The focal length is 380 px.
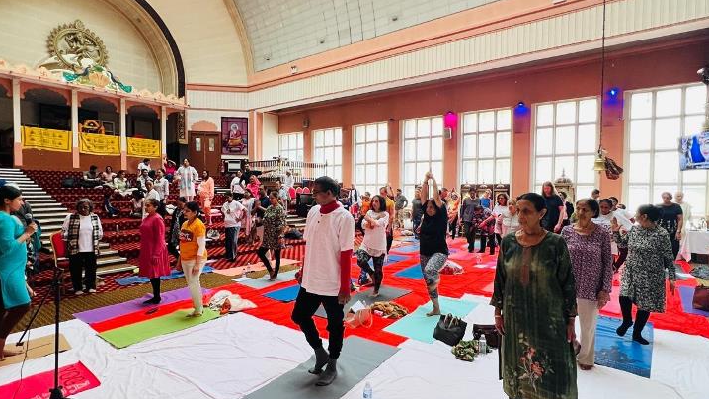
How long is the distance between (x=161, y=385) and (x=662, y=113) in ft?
45.4

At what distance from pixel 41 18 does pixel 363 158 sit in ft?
50.4

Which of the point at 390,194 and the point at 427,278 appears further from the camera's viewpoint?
the point at 390,194

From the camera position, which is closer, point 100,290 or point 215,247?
point 100,290

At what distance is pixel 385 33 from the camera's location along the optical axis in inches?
574

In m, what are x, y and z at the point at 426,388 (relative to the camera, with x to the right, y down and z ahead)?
(0.61, 1.60, 3.17)

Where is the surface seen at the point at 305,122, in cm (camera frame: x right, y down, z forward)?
(-247, -387, 1914)

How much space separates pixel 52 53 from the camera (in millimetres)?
16848

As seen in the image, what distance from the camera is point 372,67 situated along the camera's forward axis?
48.5 ft

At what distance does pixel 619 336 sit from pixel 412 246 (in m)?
7.08

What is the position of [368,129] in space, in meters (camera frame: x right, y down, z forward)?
(0.66, -3.20, 17.39)

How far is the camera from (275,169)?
17.9 m

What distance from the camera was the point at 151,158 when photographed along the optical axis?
60.2ft

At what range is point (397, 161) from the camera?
16.1 meters

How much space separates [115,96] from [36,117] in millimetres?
4683

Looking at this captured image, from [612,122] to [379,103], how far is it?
8.74 m

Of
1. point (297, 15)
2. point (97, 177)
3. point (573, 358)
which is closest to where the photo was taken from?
point (573, 358)

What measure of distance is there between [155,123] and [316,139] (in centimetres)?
948

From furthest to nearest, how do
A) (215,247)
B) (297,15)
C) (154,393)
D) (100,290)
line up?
(297,15), (215,247), (100,290), (154,393)

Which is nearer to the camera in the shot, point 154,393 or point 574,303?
point 574,303

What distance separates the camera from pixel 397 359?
373 centimetres

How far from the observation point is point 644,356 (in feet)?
12.3

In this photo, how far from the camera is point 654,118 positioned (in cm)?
1109
